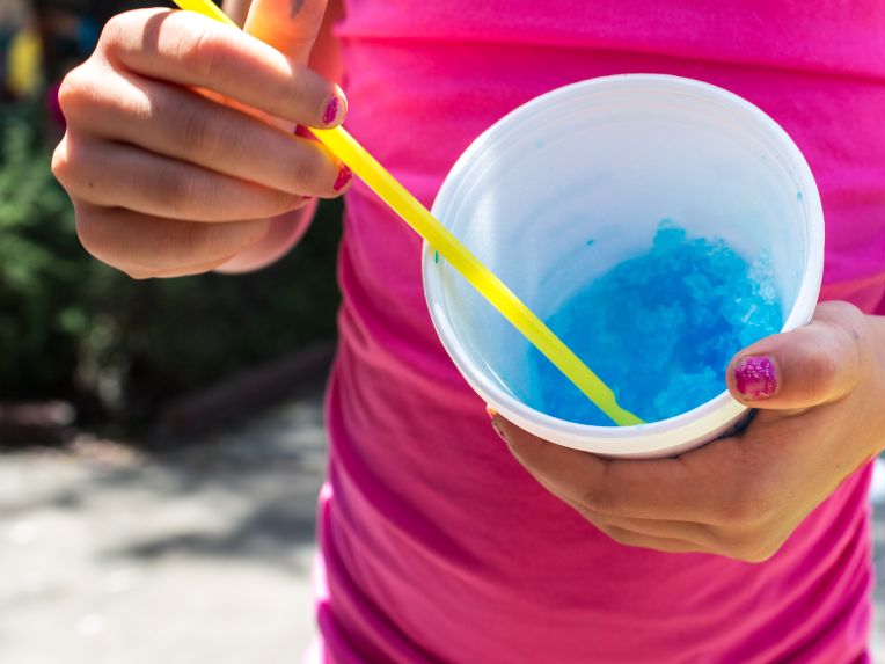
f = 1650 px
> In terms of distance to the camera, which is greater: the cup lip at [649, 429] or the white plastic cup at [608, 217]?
The white plastic cup
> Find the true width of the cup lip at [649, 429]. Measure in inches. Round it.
~3 inches
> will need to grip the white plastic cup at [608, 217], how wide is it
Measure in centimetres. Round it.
~9 centimetres
